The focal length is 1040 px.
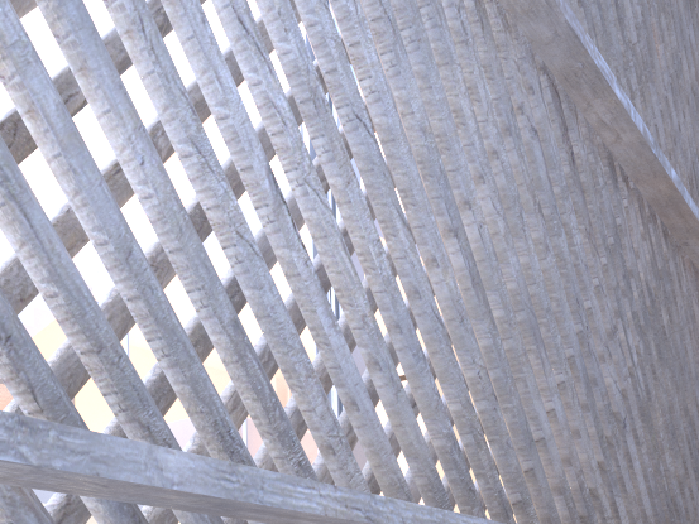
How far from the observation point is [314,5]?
4.09 feet

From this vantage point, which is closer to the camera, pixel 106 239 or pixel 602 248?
pixel 106 239

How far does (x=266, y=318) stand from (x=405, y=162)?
40 cm

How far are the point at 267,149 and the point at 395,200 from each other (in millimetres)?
190

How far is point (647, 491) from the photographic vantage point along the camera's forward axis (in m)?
2.24

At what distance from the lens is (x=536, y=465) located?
1618 millimetres

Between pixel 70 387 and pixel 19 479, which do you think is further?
pixel 70 387

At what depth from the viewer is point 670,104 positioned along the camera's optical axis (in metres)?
2.80

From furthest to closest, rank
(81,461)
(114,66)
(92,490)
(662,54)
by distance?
(662,54)
(114,66)
(92,490)
(81,461)

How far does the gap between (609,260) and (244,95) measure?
4.28 meters

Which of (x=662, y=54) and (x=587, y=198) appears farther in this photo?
(x=662, y=54)

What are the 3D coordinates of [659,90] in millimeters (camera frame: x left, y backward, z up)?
(-701, -2710, 355)

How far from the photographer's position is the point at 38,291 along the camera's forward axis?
800 mm

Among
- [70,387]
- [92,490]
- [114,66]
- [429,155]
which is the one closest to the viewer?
[92,490]

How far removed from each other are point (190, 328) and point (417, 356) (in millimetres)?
366

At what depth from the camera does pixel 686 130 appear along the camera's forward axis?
297cm

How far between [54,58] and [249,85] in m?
4.90

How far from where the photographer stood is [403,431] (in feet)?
4.12

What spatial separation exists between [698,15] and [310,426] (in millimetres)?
2487

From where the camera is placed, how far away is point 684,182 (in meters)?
2.86

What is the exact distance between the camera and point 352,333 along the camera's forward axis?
51.0 inches

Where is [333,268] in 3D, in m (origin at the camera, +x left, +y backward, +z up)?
(0.02, -1.19, -0.01)

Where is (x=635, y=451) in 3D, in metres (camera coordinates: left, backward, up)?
(-0.57, -2.12, -0.37)
